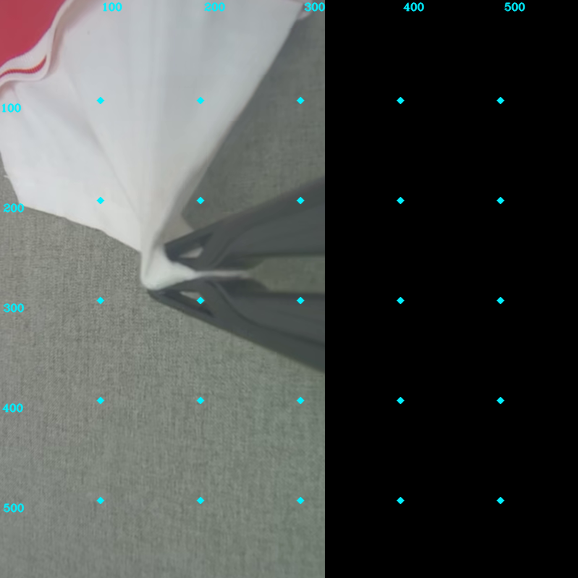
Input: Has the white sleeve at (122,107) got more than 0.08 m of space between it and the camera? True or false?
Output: True
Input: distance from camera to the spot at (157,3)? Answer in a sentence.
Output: The spot at (157,3) has a depth from the camera of 0.131 m.
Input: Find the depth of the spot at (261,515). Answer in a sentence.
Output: The z-distance from the camera to the spot at (261,515) is 0.140 m.
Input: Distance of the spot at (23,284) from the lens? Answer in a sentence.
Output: Along the camera's viewing axis, the spot at (23,284) is 0.173 m out.
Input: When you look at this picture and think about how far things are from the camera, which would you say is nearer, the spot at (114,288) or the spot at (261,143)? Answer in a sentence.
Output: Looking at the spot at (114,288) and the spot at (261,143), what sits nearer the lens is the spot at (261,143).
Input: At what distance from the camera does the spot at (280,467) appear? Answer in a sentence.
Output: The spot at (280,467) is at a depth of 0.137 m.
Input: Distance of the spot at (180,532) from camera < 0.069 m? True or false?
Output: False
